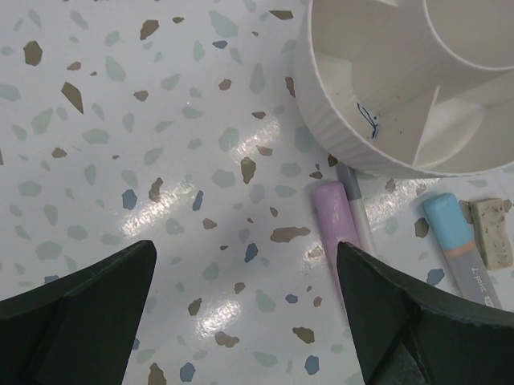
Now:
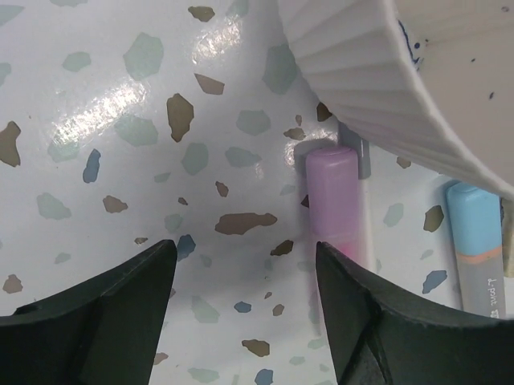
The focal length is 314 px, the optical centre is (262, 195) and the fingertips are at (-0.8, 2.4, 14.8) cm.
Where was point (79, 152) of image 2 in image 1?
[191, 192]
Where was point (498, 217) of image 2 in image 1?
[463, 219]
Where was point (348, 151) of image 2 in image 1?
[338, 184]
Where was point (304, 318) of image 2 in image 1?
[338, 309]
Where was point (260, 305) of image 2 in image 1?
[304, 297]
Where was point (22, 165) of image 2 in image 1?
[161, 202]
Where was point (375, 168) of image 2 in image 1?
[370, 193]
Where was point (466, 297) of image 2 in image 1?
[462, 288]
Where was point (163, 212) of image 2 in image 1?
[238, 228]
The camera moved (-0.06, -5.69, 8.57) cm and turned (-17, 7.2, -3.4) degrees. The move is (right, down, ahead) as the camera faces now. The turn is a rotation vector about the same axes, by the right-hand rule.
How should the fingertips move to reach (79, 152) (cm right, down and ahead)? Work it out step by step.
In image 1: (191, 192)
Lens distortion: small
Without the rotation = (191, 192) rotated by (17, -7.2, 3.4) degrees = (146, 88)
Disparity in x = 146 - 79 = 67 px
Pixels from centre = 146 - 262 = -116 px
Depth = (focal length * move right - pixels from centre * move ahead) / disparity = (314 * (-0.06) - (-116) * 8.57) / 67 = (-18.84 - (-994.12)) / 67 = 975.28 / 67 = 14.6 cm
Right of the camera = (x - centre x) * depth / focal length = (79 - 262) * 14.6 / 314 = -8.5 cm
Down from the camera = (y - centre y) * depth / focal length = (152 - 195) * 14.6 / 314 = -2.0 cm
From the fingertips = (right, down, depth) - fingertips = (-8.5, -2.0, 14.6) - (-0.8, 2.4, 14.8) = (-7.7, -4.4, -0.2) cm
Is that point where the fingertips would close? no
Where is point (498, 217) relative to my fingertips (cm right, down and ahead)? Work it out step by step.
In image 1: (463, 219)
Lens distortion: small
Without the rotation = (463, 219) rotated by (17, -7.2, 3.4) degrees = (415, 136)
Disparity in x = 415 - 498 = -83 px
Pixels from centre = 415 - 262 = 153 px
Depth = (focal length * move right - pixels from centre * move ahead) / disparity = (314 * (-0.06) - 153 * 8.57) / (-83) = (-18.84 - 1311.21) / (-83) = -1330.05 / (-83) = 16.0 cm
Right of the camera ≈ 12.2 cm
Down from the camera ≈ 1.2 cm
From the fingertips = (right, down, depth) - fingertips = (12.2, 1.2, 16.0) - (-0.8, 2.4, 14.8) = (13.0, -1.2, 1.2) cm
Is that point where the fingertips would close? no
